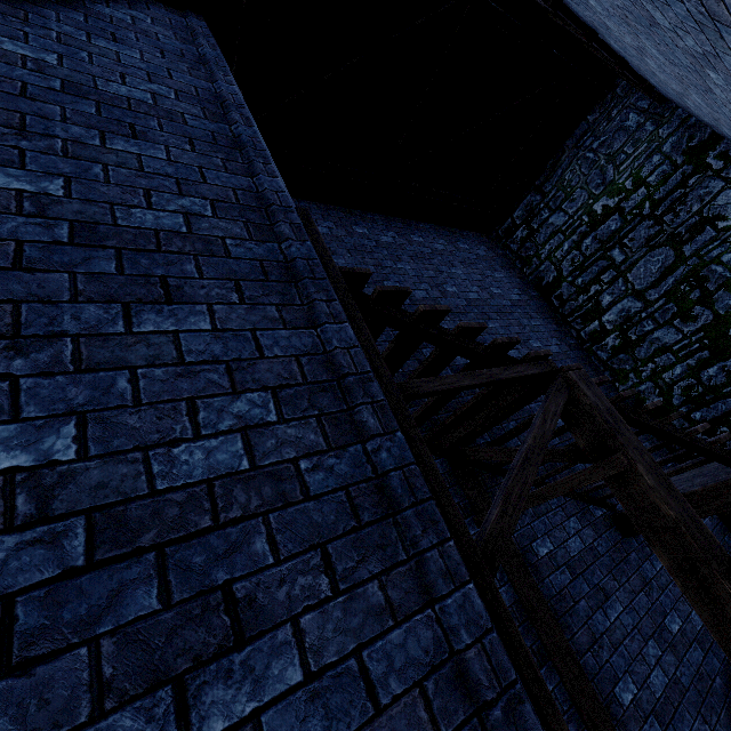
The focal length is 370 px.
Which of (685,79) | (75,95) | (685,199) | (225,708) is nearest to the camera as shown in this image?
(225,708)

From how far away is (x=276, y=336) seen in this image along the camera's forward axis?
6.62 ft

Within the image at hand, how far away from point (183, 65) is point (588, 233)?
26.8ft

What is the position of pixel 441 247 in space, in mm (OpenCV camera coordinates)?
(1716, -2671, 8258)

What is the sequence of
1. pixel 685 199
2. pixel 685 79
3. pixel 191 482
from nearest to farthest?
1. pixel 191 482
2. pixel 685 79
3. pixel 685 199

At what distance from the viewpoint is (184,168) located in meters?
2.53

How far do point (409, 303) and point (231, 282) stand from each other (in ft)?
15.1

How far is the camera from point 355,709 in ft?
4.02

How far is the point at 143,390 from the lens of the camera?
1533mm

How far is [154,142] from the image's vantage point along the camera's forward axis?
2.55 meters

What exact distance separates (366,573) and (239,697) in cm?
56

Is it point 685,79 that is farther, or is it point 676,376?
point 676,376

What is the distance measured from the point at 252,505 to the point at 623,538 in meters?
5.98

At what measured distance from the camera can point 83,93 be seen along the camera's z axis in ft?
8.29

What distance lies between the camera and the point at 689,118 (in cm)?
663

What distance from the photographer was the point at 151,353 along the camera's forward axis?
164cm

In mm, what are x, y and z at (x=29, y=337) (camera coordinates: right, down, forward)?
(-1341, -112, 1457)

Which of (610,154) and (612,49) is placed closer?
(612,49)

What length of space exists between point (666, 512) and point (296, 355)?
307 cm

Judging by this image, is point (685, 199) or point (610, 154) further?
point (610, 154)

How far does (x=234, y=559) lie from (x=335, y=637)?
1.51 feet

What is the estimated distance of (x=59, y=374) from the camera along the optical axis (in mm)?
1429

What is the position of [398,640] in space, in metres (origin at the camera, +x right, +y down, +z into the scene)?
(0.13, 1.06, 1.40)
